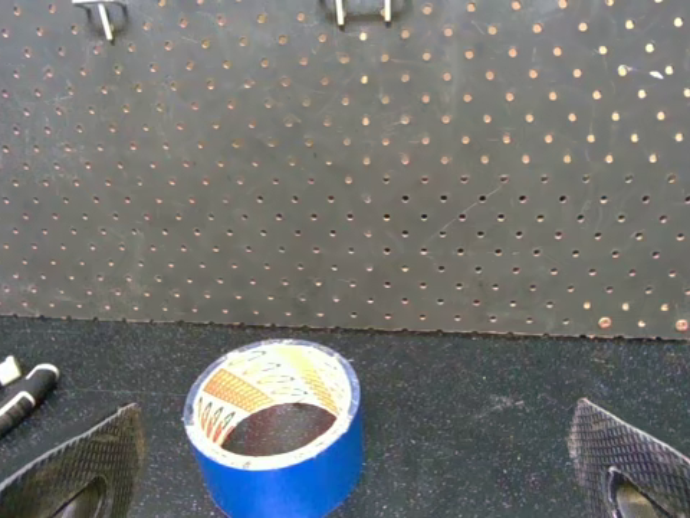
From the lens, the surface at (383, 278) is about 13.8 inches away.
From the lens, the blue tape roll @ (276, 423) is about 11.6 inches away.
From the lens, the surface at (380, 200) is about 12.9 inches away.
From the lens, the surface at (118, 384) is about 13.2 inches away.
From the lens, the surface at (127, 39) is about 12.4 inches away.
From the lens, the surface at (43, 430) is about 12.0 inches away.
